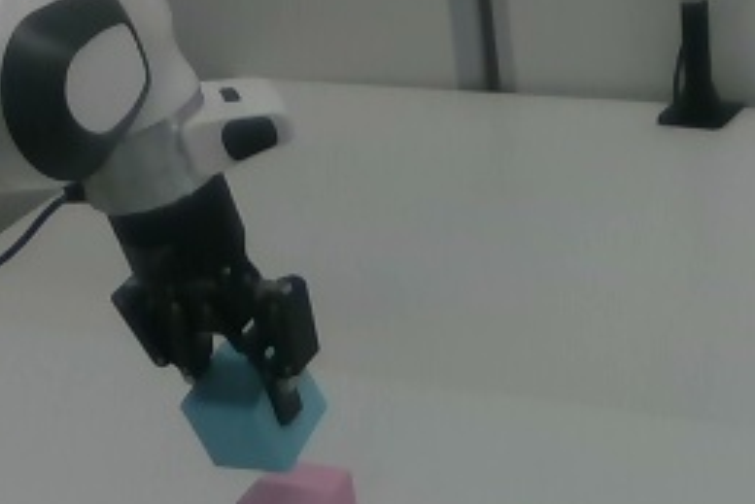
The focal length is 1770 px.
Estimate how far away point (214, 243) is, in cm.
105.6
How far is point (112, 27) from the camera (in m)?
0.928
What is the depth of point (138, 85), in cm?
94.9
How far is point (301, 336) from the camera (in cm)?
110.5
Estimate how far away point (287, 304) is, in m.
1.069
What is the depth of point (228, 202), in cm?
106.6
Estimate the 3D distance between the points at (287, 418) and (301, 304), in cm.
8.6
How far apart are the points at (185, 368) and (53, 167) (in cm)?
24.9
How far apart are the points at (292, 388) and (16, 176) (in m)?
0.262
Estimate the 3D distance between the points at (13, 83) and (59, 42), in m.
0.033
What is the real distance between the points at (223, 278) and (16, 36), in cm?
22.4
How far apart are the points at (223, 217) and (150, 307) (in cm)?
10.7
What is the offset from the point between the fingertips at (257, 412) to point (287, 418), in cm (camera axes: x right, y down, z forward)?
2.2, 0.5, -2.7
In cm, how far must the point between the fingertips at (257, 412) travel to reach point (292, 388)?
4.7
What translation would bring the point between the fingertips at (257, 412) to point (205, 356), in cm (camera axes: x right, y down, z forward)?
-3.4, -3.6, -0.6
